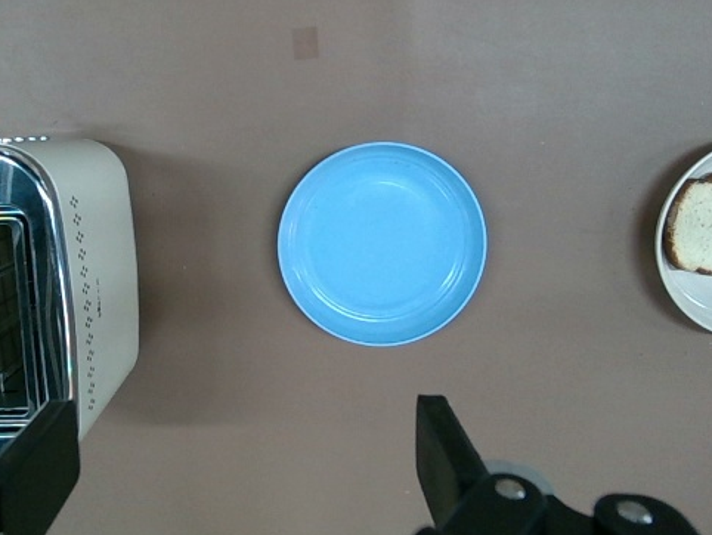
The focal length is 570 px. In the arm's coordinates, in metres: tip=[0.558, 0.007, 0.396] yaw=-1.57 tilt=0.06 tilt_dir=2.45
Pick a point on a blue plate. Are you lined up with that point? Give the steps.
Blue plate: pixel (381, 231)
Where the gripper would land: (291, 206)
Gap right in the image ≈ 0.088 m
Gap up in the image ≈ -0.028 m
Image right, in the arm's axes = (cos(yaw), sin(yaw)) = (cos(-1.57), sin(-1.57)) = (0.001, -1.000)
Image up, in the arm's axes = (-sin(yaw), cos(yaw)) = (1.000, 0.001)
Move = gap right * image right + gap up * image up = 0.088 * (0.001, -1.000) + (-0.028) * (1.000, 0.001) = (-0.028, -0.088) m
Target = tip + move = (0.558, 0.007) + (-0.028, -0.088) = (0.530, -0.081) m
Distance to move = sqrt((-0.028)^2 + (-0.088)^2) = 0.092 m
Lined up (within 0.02 m)? 0.092 >= 0.02, so no
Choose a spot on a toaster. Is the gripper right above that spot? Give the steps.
Toaster: pixel (27, 213)
Where the gripper would land: (291, 206)
Gap right in the image ≈ -0.174 m
Gap up in the image ≈ 0.023 m
Image right, in the arm's axes = (cos(yaw), sin(yaw)) = (cos(-1.57), sin(-1.57)) = (0.001, -1.000)
Image up, in the arm's axes = (-sin(yaw), cos(yaw)) = (1.000, 0.001)
Move = gap right * image right + gap up * image up = -0.174 * (0.001, -1.000) + 0.023 * (1.000, 0.001) = (0.023, 0.174) m
Target = tip + move = (0.558, 0.007) + (0.023, 0.174) = (0.581, 0.181) m
Distance to move = sqrt(0.023^2 + 0.174^2) = 0.176 m
Lined up (within 0.02 m)? 0.176 >= 0.02, so no
